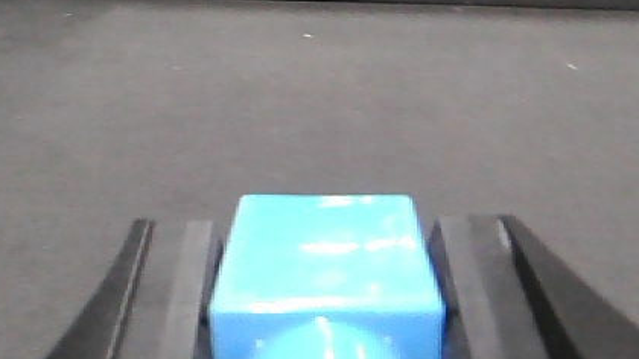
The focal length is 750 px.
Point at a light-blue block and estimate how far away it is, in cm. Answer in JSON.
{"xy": [327, 308], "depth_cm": 9.1}
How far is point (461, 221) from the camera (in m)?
0.105
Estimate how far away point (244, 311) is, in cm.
9.0
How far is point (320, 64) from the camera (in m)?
0.832
